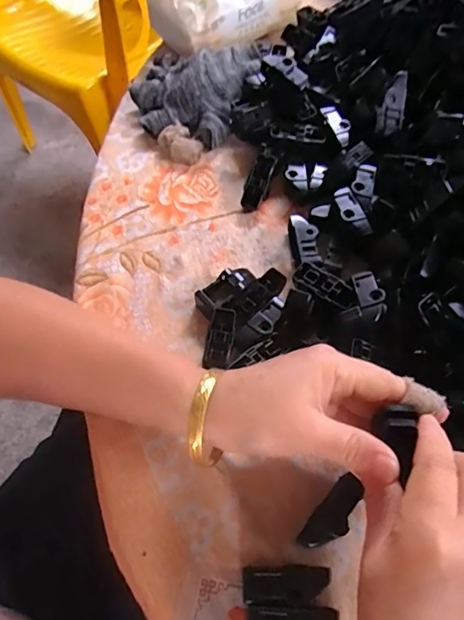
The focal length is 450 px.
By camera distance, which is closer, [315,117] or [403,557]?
[403,557]

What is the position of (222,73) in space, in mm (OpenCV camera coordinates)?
(-8, -217, 444)

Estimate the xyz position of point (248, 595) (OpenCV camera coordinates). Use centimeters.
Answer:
(0.9, 15.5, 23.1)

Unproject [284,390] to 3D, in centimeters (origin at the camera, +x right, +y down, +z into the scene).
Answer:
(2.8, 4.2, 22.9)

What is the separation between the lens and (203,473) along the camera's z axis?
282 mm

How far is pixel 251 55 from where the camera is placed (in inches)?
17.61

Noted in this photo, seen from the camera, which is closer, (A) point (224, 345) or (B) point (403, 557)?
(B) point (403, 557)

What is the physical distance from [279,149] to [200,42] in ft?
0.522

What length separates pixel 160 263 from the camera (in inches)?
14.46

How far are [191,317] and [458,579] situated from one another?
9.34 inches

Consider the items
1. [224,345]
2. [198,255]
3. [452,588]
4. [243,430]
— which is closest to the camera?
[452,588]

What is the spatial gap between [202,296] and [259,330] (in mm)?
51

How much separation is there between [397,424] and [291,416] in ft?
0.175

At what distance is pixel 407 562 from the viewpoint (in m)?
0.171

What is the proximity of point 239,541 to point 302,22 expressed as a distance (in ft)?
1.575

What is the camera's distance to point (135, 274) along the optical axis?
0.362 metres

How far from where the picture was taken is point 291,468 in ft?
0.928

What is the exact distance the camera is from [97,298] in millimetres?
353

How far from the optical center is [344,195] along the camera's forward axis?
352 millimetres

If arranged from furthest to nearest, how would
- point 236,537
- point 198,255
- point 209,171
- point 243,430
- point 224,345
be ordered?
point 209,171 → point 198,255 → point 224,345 → point 236,537 → point 243,430

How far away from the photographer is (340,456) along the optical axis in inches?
8.56

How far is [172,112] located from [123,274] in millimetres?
166

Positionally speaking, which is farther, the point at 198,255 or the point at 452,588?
the point at 198,255
